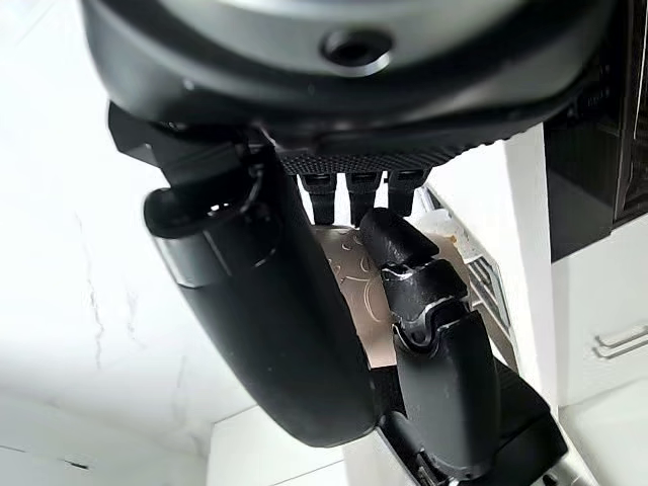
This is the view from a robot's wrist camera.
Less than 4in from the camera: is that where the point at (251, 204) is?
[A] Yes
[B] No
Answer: A
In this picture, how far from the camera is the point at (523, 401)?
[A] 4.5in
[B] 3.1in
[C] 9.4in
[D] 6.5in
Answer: D
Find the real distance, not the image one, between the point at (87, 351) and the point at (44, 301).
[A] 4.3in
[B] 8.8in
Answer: B
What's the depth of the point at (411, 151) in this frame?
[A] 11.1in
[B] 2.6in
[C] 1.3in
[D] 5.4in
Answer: B
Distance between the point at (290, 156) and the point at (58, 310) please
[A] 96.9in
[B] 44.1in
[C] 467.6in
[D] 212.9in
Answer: B
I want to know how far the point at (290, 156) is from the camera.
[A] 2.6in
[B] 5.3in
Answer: A
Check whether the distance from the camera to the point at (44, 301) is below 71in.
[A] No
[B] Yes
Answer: B
